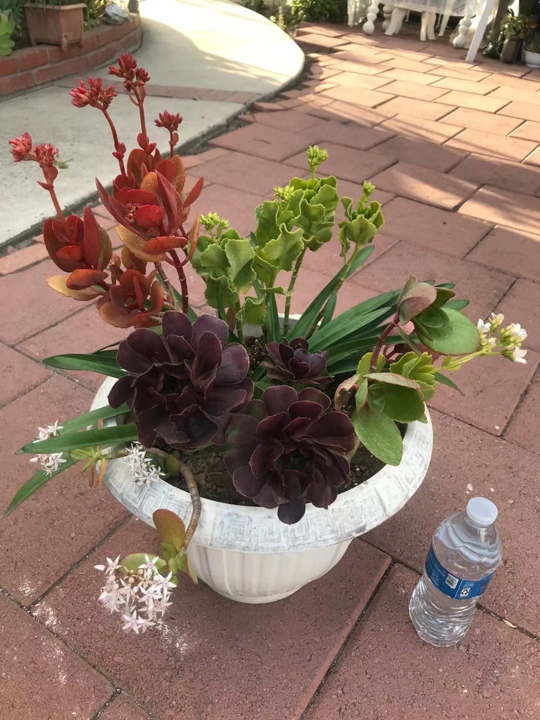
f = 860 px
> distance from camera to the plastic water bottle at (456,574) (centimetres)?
Approx. 84.2 cm.
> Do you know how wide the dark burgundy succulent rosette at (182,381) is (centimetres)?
Approx. 11.2 cm.
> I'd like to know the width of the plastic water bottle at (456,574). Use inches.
Approx. 2.6 in.
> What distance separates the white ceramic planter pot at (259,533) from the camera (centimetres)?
Approx. 72.7 cm.
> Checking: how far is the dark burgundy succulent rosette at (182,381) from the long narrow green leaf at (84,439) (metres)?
Approx. 0.120 m.
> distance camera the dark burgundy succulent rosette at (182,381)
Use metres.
Approx. 0.690 m.
